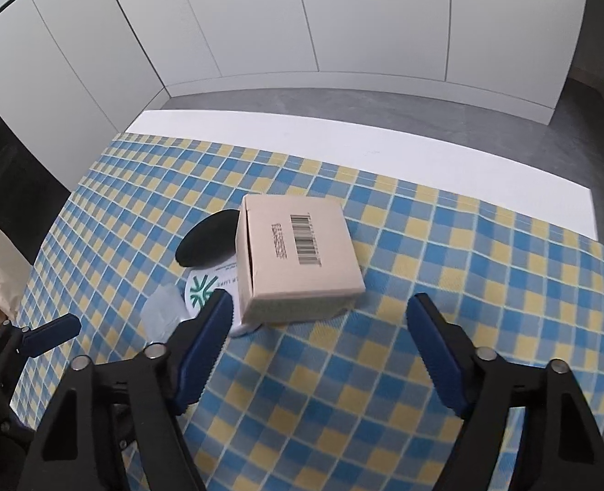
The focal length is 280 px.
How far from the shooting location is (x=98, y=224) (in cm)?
24.3

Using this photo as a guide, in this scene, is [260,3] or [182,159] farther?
[260,3]

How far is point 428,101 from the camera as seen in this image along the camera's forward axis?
844mm

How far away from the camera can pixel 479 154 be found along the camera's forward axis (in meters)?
0.176

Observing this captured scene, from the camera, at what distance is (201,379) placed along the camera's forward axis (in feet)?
0.266

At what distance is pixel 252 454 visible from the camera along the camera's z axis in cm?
12.7

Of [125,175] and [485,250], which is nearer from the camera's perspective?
[485,250]

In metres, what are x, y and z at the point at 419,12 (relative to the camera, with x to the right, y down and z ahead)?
(0.342, -0.681, 0.564)

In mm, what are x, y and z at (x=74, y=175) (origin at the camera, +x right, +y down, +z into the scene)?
(-1023, -279, 929)

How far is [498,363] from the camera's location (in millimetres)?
65

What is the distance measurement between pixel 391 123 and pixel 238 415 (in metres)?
0.910

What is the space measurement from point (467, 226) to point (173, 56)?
56.05 inches

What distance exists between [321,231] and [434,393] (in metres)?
0.104

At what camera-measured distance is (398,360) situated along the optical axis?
13.5 cm

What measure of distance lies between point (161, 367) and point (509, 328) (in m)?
0.167

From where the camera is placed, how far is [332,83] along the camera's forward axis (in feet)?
3.119

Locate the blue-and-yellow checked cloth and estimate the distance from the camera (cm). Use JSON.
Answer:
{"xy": [360, 390], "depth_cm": 13.3}

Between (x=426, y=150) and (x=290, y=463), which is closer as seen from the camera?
(x=290, y=463)

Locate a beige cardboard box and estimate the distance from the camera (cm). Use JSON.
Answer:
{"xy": [301, 253], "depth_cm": 11.7}

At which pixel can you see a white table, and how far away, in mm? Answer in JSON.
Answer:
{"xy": [360, 146], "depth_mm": 204}
